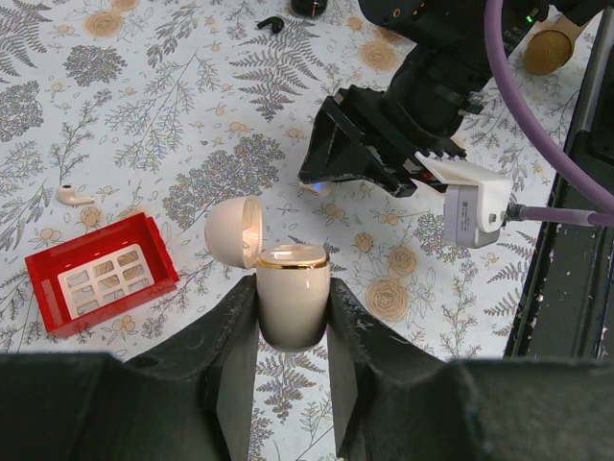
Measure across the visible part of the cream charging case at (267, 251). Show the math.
True span ≈ 4.9 cm
Edge pixels: (234, 199), (321, 336)
Apparent span = √((321 − 234)² + (336 − 199)²) = 162 px
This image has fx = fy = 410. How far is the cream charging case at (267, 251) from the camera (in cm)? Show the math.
Distance = focal length × true span / apparent span = 410 × 4.9 / 162 = 12.4 cm
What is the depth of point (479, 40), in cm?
25.4
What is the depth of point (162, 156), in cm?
40.3
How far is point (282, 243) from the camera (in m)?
0.381
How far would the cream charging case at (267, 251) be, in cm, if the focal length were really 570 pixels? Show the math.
Distance = focal length × true span / apparent span = 570 × 4.9 / 162 = 17.2 cm
